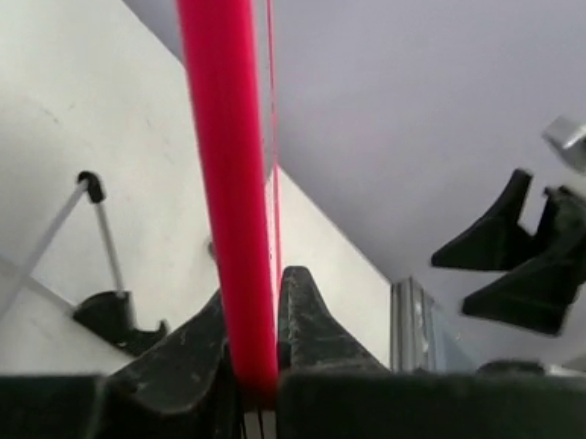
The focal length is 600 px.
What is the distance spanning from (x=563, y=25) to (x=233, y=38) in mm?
788

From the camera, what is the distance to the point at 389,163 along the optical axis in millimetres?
848

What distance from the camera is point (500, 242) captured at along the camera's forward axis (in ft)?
1.80

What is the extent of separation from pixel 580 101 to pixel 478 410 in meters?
0.84

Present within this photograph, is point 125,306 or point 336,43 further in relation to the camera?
point 336,43

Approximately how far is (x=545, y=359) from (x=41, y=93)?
875 millimetres

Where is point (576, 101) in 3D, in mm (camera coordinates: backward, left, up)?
(-770, -370, 155)

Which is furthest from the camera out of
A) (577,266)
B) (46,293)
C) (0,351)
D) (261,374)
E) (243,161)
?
(577,266)

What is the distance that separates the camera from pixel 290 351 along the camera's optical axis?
3.55 inches

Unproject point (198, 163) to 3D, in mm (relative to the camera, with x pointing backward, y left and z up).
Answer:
(-651, 103, 62)

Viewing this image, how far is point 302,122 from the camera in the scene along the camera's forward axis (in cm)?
83.0

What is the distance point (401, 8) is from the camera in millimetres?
742

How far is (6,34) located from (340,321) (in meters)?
0.46

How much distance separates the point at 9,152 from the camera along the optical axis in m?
0.45

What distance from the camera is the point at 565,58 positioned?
2.449 feet

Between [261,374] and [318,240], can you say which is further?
[318,240]

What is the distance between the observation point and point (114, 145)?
21.87 inches

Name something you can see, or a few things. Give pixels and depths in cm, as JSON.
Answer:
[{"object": "whiteboard", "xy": [214, 70], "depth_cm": 5.4}]
